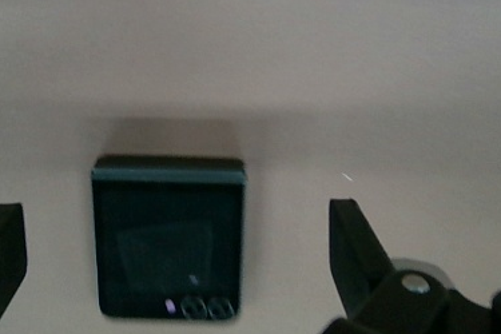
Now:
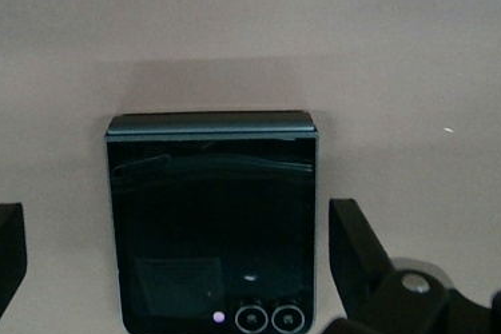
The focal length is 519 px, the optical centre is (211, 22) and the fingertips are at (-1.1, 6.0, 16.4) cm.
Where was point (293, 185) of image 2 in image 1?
[227, 215]
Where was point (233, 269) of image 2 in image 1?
[181, 272]
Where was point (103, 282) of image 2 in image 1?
[85, 275]
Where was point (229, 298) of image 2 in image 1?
[178, 293]
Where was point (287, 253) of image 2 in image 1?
[221, 262]
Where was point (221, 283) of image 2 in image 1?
[172, 282]
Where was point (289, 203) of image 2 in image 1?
[224, 228]
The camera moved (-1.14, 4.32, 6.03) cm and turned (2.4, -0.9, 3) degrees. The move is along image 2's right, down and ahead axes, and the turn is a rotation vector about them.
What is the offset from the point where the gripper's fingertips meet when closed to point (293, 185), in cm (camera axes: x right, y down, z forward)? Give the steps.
Match in image 1: (227, 215)
Lens distortion: small
Without the rotation = (227, 215) rotated by (-2.4, 0.9, -3) degrees = (246, 239)
Shift in y = 239 - 185 = 54 px
Pixels from centre = 239 - 22 = 217 px
Depth = (focal length · move down - pixels from centre · move ahead) / shift = (519 · 4.32 - 217 · 6.03) / 54 = (2242.08 - 1308.51) / 54 = 933.57 / 54 = 17.3 cm
Right of the camera = (x - centre x) · depth / focal length = (293 - 211) · 17.3 / 519 = 2.7 cm
Down from the camera = (y - centre y) · depth / focal length = (185 - 22) · 17.3 / 519 = 5.4 cm
Offset = (right, down, depth) - fingertips = (2.7, 5.4, 17.3) - (-1.1, 6.0, 16.4) = (3.8, -0.6, 0.9) cm
Would closing now pinch that exact spot? maybe
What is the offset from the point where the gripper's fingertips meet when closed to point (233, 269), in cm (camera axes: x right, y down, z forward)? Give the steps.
Match in image 1: (181, 272)
Lens distortion: small
Without the rotation = (181, 272) rotated by (-2.4, 0.9, -3) degrees = (203, 300)
Shift in y = 300 - 269 = 31 px
Pixels from centre = 300 - 22 = 278 px
Depth = (focal length · move down - pixels from centre · move ahead) / shift = (519 · 4.32 - 278 · 6.03) / 31 = (2242.08 - 1676.34) / 31 = 565.74 / 31 = 18.2 cm
Right of the camera = (x - centre x) · depth / focal length = (233 - 211) · 18.2 / 519 = 0.8 cm
Down from the camera = (y - centre y) · depth / focal length = (269 - 22) · 18.2 / 519 = 8.7 cm
Offset = (right, down, depth) - fingertips = (0.8, 8.7, 18.2) - (-1.1, 6.0, 16.4) = (1.9, 2.7, 1.8) cm
Would closing now pinch that exact spot? no
